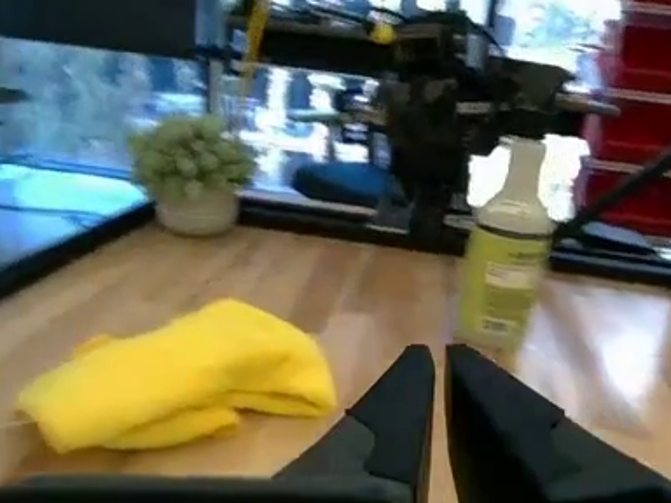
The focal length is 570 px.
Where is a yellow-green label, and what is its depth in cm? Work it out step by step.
Position in the image: (505, 259)
Opposite edges: (462, 279), (536, 294)
Apparent size = √((536 − 462)² + (294 − 279)²) = 76 px
Physical size ≈ 6.6 cm
Depth = focal length × physical size / apparent size = 570 × 6.6 / 76 = 49.5 cm
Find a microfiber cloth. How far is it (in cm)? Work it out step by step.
Position in the image: (147, 390)
Opposite edges: (18, 408), (318, 348)
Apparent size = √((318 − 18)² + (408 − 348)²) = 306 px
Physical size ≈ 18.1 cm
Depth = focal length × physical size / apparent size = 570 × 18.1 / 306 = 33.7 cm
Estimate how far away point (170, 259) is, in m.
0.63
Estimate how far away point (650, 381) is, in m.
0.50
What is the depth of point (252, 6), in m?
1.08
